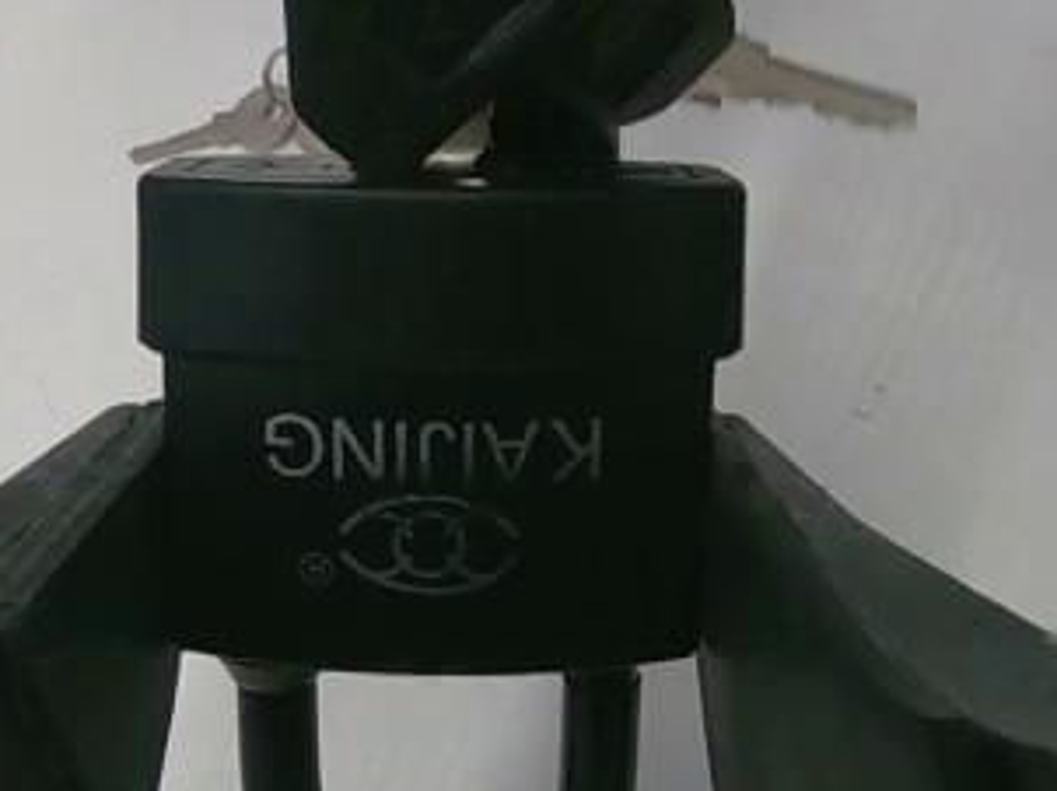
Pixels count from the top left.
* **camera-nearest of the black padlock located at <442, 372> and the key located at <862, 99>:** the black padlock
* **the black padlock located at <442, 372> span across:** 0.051 m
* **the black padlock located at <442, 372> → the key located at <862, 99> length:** 0.201 m
